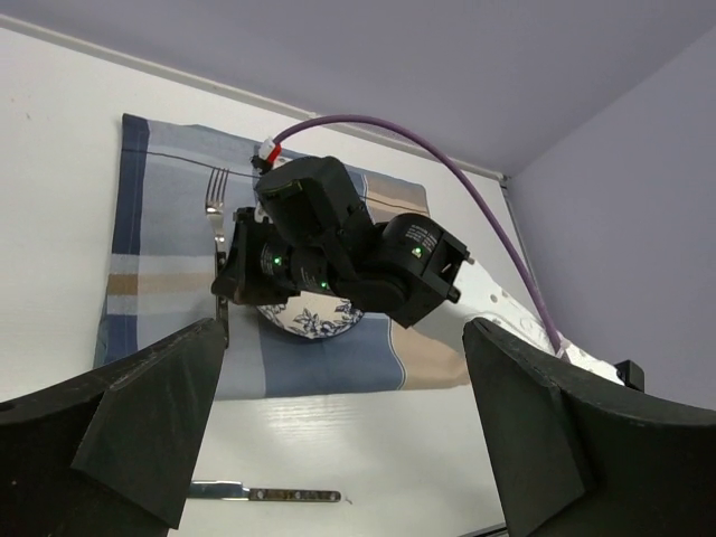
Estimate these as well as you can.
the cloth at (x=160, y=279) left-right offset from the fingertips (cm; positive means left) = +24
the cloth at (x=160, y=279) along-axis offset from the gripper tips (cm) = 25
